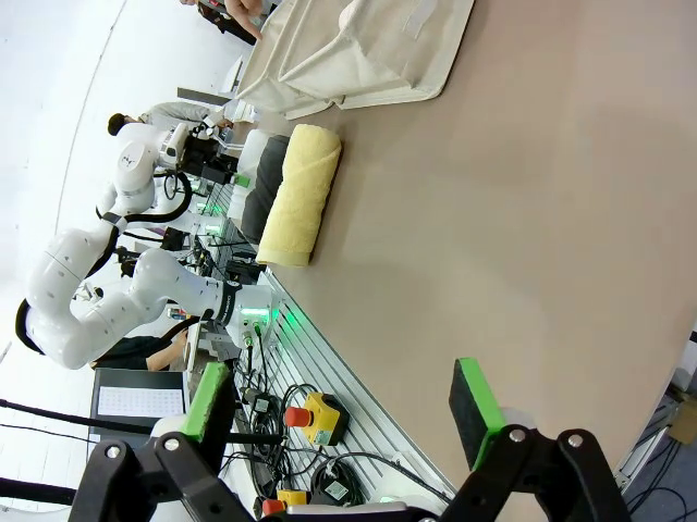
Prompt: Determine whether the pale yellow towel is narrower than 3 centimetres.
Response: no

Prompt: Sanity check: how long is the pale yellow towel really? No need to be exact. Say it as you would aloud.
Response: twenty-one centimetres

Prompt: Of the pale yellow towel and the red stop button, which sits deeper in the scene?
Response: the red stop button

